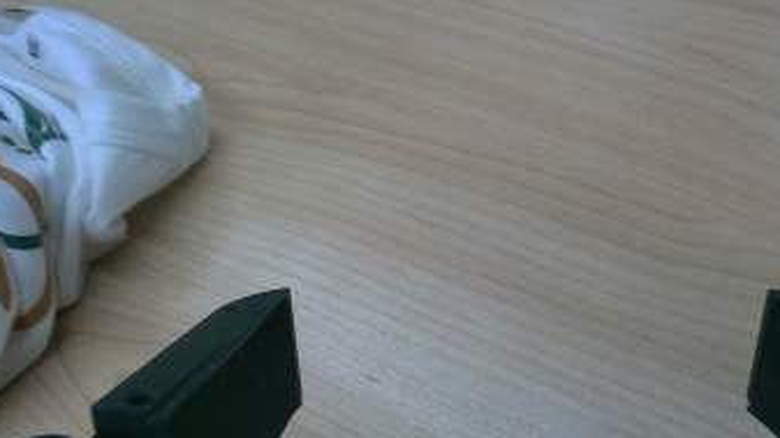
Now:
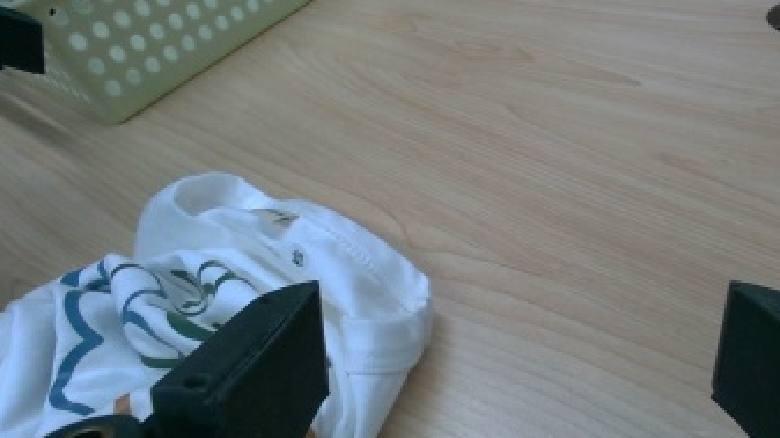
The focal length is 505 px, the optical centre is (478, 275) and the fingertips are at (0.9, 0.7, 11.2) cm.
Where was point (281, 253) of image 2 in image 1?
[15, 47]
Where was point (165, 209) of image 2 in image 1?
out of view
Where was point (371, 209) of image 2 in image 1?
[161, 49]
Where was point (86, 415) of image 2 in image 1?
out of view
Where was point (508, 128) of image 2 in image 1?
out of view
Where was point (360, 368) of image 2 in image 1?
[97, 138]
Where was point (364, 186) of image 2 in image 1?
[156, 31]
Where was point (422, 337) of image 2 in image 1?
[188, 134]
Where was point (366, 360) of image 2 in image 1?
[104, 130]
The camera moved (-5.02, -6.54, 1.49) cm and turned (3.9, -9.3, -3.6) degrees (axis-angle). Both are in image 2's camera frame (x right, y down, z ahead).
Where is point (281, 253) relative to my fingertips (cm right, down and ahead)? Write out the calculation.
Same point in image 1: (15, 47)
Lens distortion: small
Without the rotation = (15, 47) rotated by (-3.9, 9.3, 3.6) degrees = (168, 89)
Parallax in y = 89 − 253 = -164 px
Pixels from centre = 89 − 275 = -186 px
Depth = (focal length × move down − pixels from centre × move ahead) / parallax = (505 × (-6.54) − (-186) × 1.49) / (-164) = (-3302.7 − (-277.14)) / (-164) = -3025.56 / (-164) = 18.4 cm
Right of the camera = (x − centre x) × depth / focal length = (281 − 478) × 18.4 / 505 = -7.2 cm
Down from the camera = (y − centre y) × depth / focal length = (253 − 275) × 18.4 / 505 = -0.8 cm
Offset = (right, down, depth) − fingertips = (-7.2, -0.8, 18.4) − (0.9, 0.7, 11.2) = (-8.1, -1.5, 7.2) cm
Would closing now pinch that exact spot? no
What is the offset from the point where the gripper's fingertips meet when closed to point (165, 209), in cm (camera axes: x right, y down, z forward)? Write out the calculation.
Same point in image 1: out of view, so can't triangulate
Depth by eye ≈ 20.7 cm
Right of the camera = (x − centre x) × depth / focal length = (165 − 478) × 20.7 / 505 = -12.8 cm
Down from the camera = (y − centre y) × depth / focal length = (209 − 275) × 20.7 / 505 = -2.7 cm
Offset = (right, down, depth) − fingertips = (-12.8, -2.7, 20.7) − (0.9, 0.7, 11.2) = (-13.7, -3.4, 9.5) cm
Would closing now pinch that exact spot? no
